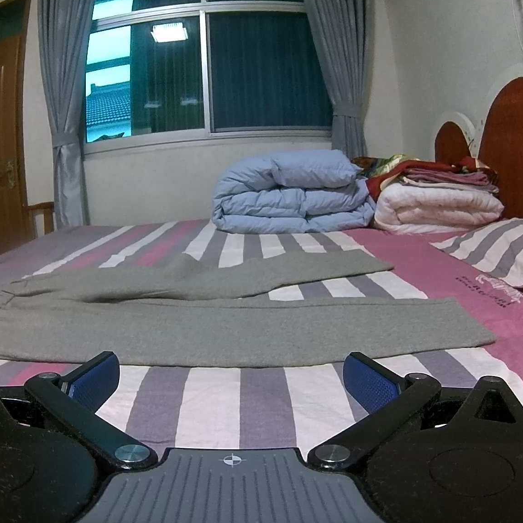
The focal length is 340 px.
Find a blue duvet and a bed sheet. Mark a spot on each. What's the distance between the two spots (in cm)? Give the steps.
Blue duvet: at (295, 191), depth ≈ 107.4 cm
Bed sheet: at (203, 403), depth ≈ 30.2 cm
Difference in the image plane ≈ 44.9 cm
Depth difference = 107.4 − 30.2 = 77.2 cm
Total distance = √(difference in the image plane² + depth difference²) = √(44.9² + 77.2²) = 89.3 cm
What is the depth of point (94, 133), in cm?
187.1
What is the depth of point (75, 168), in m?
1.780
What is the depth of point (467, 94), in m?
1.080
